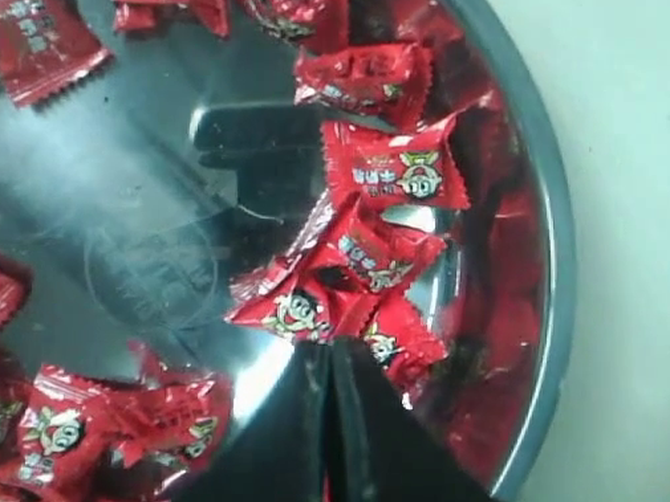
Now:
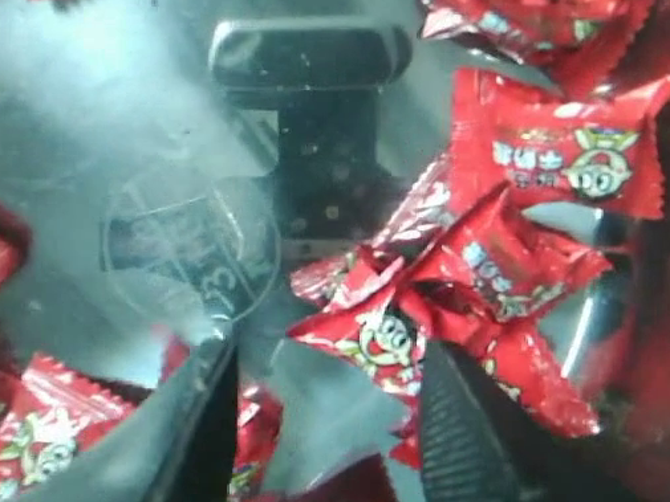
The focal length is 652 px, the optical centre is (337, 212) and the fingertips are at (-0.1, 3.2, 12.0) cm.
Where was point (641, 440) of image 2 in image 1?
[493, 370]
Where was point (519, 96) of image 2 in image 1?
[364, 136]
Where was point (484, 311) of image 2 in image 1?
[362, 286]
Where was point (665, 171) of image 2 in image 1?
[464, 175]
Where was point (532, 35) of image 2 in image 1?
[358, 96]
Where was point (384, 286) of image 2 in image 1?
[289, 275]
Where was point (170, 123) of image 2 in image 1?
[125, 183]
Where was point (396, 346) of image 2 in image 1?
[304, 316]
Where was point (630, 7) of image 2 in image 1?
[419, 72]
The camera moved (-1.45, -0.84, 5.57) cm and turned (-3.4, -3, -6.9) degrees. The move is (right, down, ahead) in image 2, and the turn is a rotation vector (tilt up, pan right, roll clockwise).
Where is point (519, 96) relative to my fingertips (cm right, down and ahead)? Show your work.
In image 1: (364, 136)
Lens distortion: small
Without the rotation = (364, 136) rotated by (3.4, 3, 6.9) degrees = (410, 102)
Disparity in x = 410 - 519 = -109 px
Pixels from centre = 410 - 337 = 73 px
Depth = (focal length × move right - pixels from centre × move ahead) / disparity = (652 × (-1.45) - 73 × 5.57) / (-109) = (-945.4 - 406.61) / (-109) = -1352.01 / (-109) = 12.4 cm
Right of the camera = (x - centre x) × depth / focal length = (519 - 337) × 12.4 / 652 = 3.5 cm
Down from the camera = (y - centre y) × depth / focal length = (96 - 212) × 12.4 / 652 = -2.2 cm
From the fingertips = (right, down, depth) - fingertips = (3.5, -2.2, 12.4) - (-0.1, 3.2, 12.0) = (3.6, -5.4, 0.4) cm
Would the fingertips close on that exact spot? no
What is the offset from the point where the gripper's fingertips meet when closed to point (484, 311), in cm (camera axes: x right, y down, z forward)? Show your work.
In image 1: (362, 286)
Lens distortion: small
Without the rotation = (362, 286) rotated by (3.4, 3, 6.9) degrees = (389, 252)
Disparity in x = 389 - 484 = -95 px
Pixels from centre = 389 - 337 = 52 px
Depth = (focal length × move right - pixels from centre × move ahead) / disparity = (652 × (-1.45) - 52 × 5.57) / (-95) = (-945.4 - 289.64) / (-95) = -1235.04 / (-95) = 13.0 cm
Right of the camera = (x - centre x) × depth / focal length = (484 - 337) × 13.0 / 652 = 2.9 cm
Down from the camera = (y - centre y) × depth / focal length = (311 - 212) × 13.0 / 652 = 2.0 cm
From the fingertips = (right, down, depth) - fingertips = (2.9, 2.0, 13.0) - (-0.1, 3.2, 12.0) = (3.0, -1.2, 1.0) cm
Would the fingertips close on that exact spot? maybe
